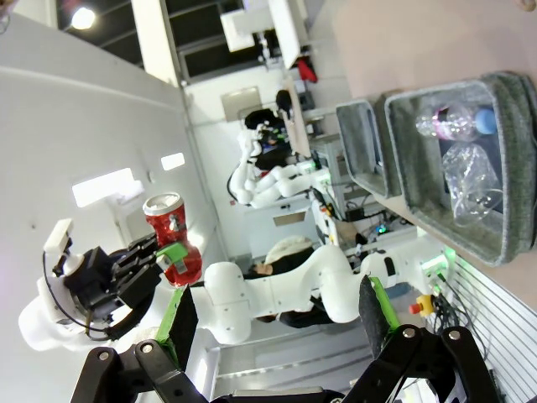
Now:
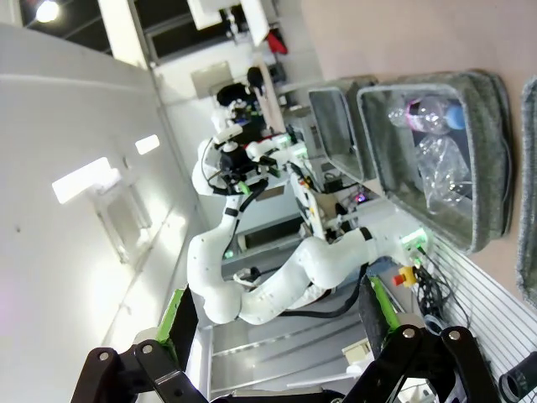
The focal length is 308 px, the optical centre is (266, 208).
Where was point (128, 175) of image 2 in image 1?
[151, 189]
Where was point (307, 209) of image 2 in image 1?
[326, 237]
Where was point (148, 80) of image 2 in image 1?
[178, 98]
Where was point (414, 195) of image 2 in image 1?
[439, 211]
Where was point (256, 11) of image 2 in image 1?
[288, 32]
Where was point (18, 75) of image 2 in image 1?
[48, 76]
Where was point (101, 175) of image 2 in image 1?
[123, 185]
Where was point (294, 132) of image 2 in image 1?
[319, 158]
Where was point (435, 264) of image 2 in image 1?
[454, 291]
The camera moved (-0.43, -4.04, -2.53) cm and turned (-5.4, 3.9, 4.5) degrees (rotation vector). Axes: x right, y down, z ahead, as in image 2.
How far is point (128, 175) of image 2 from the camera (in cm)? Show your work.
Match in image 1: (151, 189)
Lens distortion: too large to triangulate
Estimated depth ≈ 333.7 cm
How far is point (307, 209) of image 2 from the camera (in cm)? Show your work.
Match in image 1: (326, 237)
Lens distortion: small
Corrected for the turn = (326, 237) rotated by (5.4, -3.9, -4.5) degrees = (305, 204)
Parallax in y = 204 − 209 = -5 px, too small to triangulate
Estimated depth ≈ 263.8 cm
